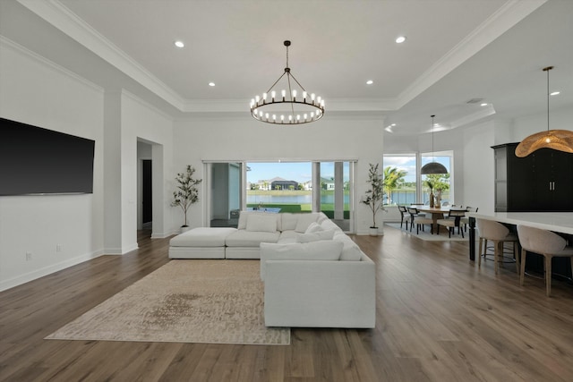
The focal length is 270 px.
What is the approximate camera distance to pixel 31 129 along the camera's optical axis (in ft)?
12.5

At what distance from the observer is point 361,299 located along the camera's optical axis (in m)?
2.48

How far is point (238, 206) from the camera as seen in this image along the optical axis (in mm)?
7930

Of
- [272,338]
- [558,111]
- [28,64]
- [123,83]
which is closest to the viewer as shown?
[272,338]

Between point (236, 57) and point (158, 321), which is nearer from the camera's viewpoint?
point (158, 321)

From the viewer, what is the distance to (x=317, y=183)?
785 cm

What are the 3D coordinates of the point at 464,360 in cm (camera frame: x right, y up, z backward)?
(139, -133, -211)

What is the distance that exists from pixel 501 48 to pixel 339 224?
528 cm

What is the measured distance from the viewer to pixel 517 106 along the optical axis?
21.9ft

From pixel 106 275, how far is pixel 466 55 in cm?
651

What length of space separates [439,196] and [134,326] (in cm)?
813

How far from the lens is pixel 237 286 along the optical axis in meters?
3.62

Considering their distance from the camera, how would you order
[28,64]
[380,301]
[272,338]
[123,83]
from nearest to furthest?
[272,338], [380,301], [28,64], [123,83]

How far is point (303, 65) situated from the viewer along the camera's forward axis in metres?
4.92

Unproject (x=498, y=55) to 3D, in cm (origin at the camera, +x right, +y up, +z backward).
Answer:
(323, 206, -409)

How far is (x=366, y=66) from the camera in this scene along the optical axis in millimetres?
4969

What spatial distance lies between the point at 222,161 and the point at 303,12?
16.2 feet

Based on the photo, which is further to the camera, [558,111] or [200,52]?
[558,111]

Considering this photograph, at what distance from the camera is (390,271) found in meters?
4.31

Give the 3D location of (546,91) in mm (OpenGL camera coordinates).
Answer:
(5509, 2105, -5688)

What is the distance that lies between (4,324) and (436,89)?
24.0 feet

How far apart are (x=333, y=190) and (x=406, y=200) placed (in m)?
4.36

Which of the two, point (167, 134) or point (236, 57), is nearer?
point (236, 57)
